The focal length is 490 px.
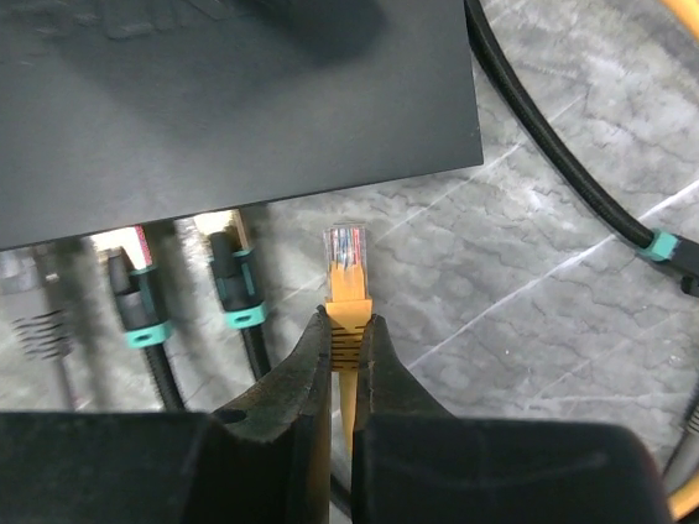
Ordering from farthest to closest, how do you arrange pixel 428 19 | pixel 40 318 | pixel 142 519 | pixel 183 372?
1. pixel 183 372
2. pixel 40 318
3. pixel 428 19
4. pixel 142 519

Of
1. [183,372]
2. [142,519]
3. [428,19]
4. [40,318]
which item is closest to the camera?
[142,519]

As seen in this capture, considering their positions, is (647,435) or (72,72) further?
(647,435)

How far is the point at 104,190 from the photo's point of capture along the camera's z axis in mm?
124

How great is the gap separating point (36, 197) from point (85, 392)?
0.231 ft

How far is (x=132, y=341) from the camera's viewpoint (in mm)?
139

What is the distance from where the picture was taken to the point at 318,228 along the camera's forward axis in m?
0.151

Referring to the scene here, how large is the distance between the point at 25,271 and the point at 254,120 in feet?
0.257

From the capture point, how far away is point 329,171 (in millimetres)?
122

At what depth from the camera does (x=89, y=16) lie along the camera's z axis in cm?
11.6

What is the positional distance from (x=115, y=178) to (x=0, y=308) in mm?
71

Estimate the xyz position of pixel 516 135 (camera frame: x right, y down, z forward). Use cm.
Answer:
(5.0, -3.8, 14.5)

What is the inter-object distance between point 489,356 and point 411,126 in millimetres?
81

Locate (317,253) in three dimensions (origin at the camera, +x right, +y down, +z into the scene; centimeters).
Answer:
(-1.0, -0.2, 15.2)

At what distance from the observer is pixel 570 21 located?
138 mm

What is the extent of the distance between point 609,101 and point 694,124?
0.028 m

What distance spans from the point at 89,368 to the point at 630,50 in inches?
7.65

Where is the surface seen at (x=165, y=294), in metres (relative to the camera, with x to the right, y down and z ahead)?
(-0.058, 0.010, 0.155)

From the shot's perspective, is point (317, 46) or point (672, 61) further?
point (672, 61)

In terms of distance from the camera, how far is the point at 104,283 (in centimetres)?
15.4

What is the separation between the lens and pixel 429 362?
15.8 cm

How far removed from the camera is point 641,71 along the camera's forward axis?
141mm

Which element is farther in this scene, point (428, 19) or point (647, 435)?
point (647, 435)
